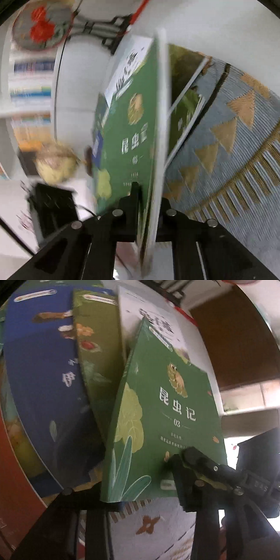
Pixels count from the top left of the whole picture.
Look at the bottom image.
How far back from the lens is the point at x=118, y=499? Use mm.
65mm
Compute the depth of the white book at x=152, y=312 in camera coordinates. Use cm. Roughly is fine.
19cm
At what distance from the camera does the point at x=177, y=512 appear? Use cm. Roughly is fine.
17cm
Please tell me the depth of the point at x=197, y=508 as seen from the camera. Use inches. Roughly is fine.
2in
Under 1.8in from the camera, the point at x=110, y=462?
No
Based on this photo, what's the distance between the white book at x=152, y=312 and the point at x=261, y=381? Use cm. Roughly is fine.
38cm
